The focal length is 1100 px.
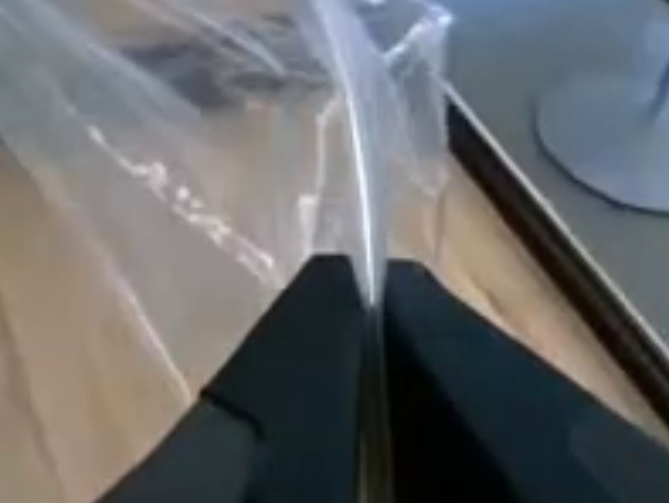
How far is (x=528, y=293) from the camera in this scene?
2.538 ft

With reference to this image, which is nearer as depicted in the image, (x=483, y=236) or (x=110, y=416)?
(x=110, y=416)

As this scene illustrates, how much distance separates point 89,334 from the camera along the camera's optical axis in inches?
27.19

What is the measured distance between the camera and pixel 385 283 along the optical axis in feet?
0.329

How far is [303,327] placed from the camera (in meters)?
0.089

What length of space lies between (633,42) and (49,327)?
1.986 meters

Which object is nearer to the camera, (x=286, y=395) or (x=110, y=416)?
(x=286, y=395)

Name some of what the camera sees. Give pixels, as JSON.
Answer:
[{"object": "bag", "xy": [144, 83]}]

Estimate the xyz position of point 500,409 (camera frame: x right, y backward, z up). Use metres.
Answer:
(0.011, -0.076, -0.010)

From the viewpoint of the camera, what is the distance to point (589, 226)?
6.548ft

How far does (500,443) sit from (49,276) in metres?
0.676

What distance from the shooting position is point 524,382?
80mm

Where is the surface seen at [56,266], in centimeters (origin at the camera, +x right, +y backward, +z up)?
(-18.5, -72.5, -1.0)

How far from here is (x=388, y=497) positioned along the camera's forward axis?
0.096m

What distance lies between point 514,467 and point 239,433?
0.056 feet

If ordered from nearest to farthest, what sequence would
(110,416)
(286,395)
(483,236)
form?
(286,395), (110,416), (483,236)

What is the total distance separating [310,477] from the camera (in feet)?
0.218
